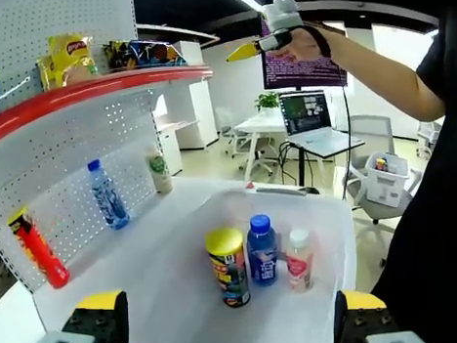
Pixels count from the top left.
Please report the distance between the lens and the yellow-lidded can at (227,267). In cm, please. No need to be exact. roughly 36 cm
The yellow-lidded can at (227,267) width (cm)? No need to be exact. roughly 6 cm
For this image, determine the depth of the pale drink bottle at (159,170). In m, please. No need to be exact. roughly 0.66 m
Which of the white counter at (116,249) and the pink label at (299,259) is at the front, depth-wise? the pink label
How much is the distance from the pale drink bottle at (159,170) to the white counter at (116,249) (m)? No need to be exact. roughly 0.30 m
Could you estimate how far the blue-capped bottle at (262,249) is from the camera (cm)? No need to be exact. roughly 41 cm
